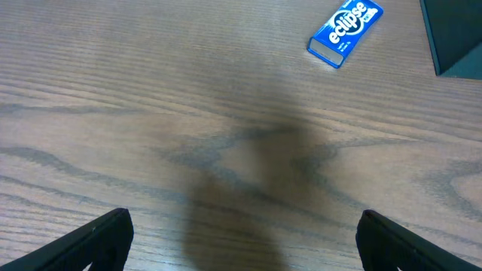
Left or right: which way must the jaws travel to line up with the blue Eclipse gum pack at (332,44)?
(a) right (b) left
a
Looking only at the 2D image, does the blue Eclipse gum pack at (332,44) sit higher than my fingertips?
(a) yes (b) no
a
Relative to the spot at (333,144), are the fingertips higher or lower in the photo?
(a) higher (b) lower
b
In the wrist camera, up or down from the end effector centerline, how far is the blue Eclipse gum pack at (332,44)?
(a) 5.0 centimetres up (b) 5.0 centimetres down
a
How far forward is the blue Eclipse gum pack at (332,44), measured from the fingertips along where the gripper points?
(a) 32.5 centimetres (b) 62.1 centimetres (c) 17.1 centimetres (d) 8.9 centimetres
c
